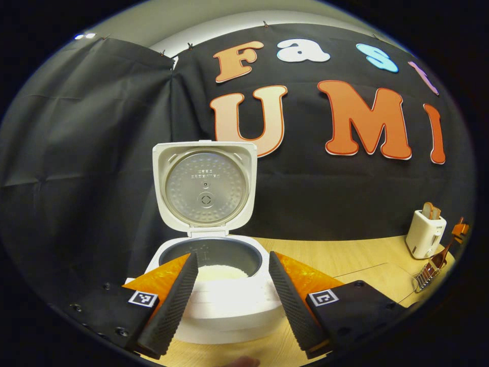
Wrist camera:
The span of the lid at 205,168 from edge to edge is 0.241 m.
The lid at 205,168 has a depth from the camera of 0.366 m.
